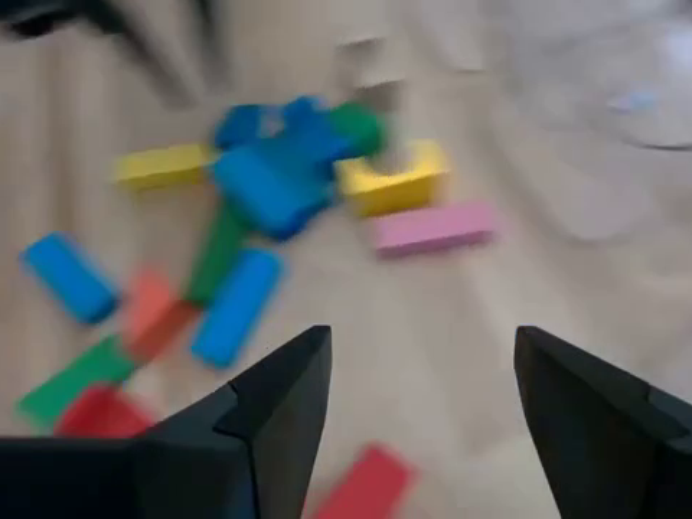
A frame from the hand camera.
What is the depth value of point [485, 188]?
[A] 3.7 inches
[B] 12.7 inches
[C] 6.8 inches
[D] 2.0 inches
[B] 12.7 inches
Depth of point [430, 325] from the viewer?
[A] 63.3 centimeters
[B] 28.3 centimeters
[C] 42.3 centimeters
[B] 28.3 centimeters
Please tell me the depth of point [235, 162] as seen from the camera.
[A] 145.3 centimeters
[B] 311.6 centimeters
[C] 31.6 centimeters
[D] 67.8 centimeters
[C] 31.6 centimeters
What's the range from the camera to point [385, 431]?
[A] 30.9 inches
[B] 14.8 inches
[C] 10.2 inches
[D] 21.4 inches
[C] 10.2 inches
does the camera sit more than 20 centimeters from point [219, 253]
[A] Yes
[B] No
[A] Yes
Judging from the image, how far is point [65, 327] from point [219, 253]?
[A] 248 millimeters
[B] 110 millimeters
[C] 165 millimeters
[B] 110 millimeters
